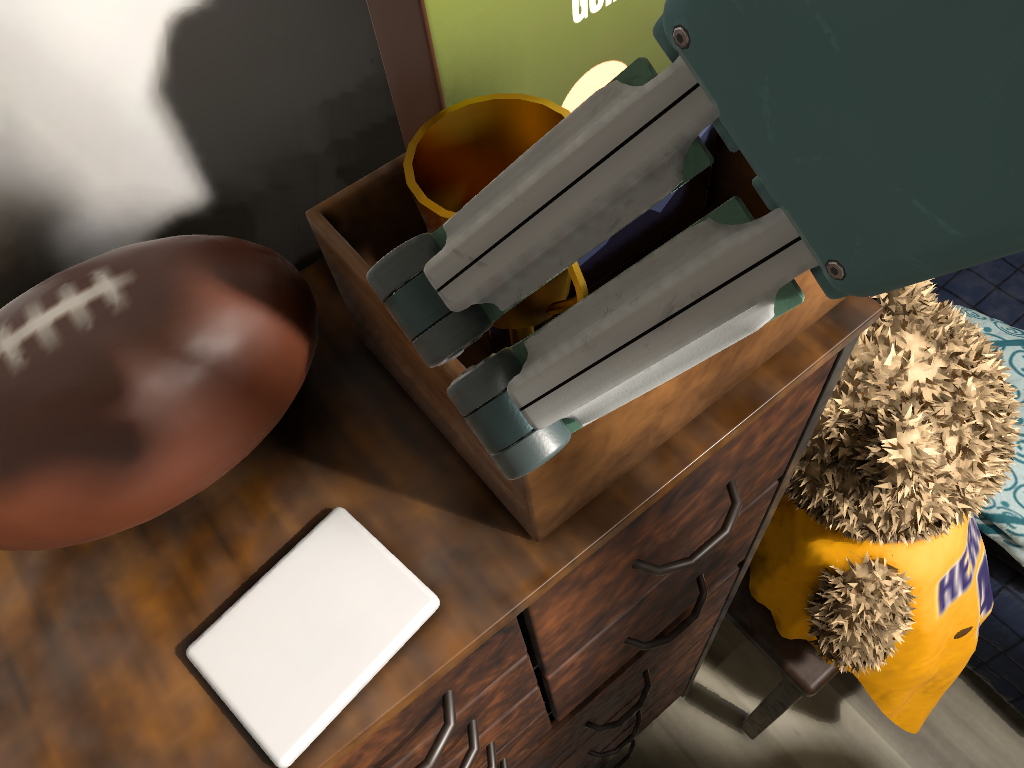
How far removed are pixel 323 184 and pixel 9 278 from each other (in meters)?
0.232

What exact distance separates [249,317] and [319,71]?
0.683 ft

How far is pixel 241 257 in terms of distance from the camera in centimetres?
49.1

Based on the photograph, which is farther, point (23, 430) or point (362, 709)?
point (362, 709)

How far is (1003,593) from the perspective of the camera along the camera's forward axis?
4.985 feet

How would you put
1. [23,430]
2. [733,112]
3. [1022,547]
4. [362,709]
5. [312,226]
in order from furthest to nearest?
[1022,547] → [312,226] → [362,709] → [23,430] → [733,112]

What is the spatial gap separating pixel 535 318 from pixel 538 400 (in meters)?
0.226

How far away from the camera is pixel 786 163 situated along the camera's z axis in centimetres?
13.2

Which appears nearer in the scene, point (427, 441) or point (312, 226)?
point (312, 226)

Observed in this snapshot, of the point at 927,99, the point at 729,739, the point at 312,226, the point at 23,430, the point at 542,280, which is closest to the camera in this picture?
the point at 927,99

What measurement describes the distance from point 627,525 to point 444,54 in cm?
32.9

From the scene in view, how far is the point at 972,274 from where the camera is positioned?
188.8 cm

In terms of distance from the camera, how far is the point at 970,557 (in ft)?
3.856

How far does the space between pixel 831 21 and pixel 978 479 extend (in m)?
1.015

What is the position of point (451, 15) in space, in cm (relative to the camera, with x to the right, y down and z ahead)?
(-2.8, -16.9, 36.1)

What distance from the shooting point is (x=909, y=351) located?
95.7 cm

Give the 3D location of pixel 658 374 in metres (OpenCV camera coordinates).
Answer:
(0.033, -0.002, 0.178)

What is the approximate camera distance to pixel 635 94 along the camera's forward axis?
0.151 m

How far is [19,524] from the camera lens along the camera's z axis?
44.4cm

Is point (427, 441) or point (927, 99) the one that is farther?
point (427, 441)

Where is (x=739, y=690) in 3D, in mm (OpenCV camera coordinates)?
(524, 706, 1816)

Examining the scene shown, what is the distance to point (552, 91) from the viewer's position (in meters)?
0.436

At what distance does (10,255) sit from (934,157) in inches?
22.06
